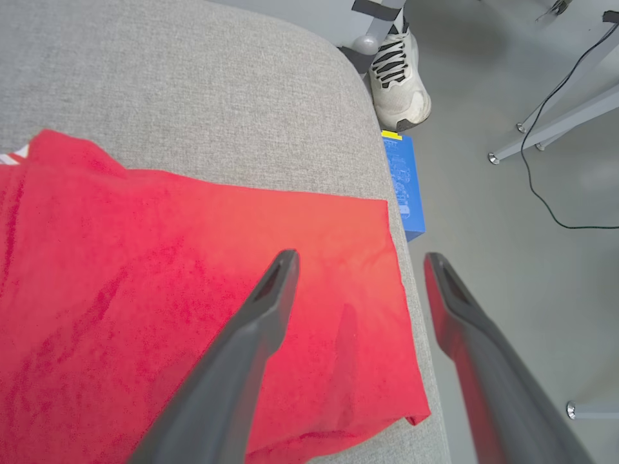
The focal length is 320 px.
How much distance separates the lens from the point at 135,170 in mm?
195

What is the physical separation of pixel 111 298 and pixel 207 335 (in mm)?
51

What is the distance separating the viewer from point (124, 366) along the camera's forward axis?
0.160 m

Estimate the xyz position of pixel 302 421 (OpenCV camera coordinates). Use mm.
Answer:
(-4, 107, 178)

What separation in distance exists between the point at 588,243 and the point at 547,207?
21.0 centimetres

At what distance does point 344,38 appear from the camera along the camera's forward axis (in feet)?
1.575

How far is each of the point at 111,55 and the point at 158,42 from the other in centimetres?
3.6

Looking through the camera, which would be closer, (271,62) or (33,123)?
(33,123)

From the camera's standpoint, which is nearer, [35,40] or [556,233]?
[35,40]

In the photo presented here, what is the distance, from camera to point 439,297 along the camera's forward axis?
0.280ft

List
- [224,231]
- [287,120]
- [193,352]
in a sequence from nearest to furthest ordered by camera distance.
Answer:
1. [193,352]
2. [224,231]
3. [287,120]

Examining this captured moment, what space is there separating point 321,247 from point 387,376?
9.7 centimetres

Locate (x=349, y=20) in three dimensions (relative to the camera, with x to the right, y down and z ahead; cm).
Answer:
(5.7, -30.8, 45.2)

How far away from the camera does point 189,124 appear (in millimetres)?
224

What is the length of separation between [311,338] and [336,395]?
0.037m

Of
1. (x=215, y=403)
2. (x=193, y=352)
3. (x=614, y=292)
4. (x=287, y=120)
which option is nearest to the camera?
(x=215, y=403)

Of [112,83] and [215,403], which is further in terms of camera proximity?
[112,83]

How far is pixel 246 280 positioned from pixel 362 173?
0.139 meters

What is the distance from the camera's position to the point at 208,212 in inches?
7.94

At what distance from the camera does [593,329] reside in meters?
0.837

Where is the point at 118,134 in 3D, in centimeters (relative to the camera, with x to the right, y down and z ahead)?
(-11.6, -6.0, 20.4)

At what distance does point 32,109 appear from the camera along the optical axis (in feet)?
0.631

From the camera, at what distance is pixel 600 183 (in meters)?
1.050
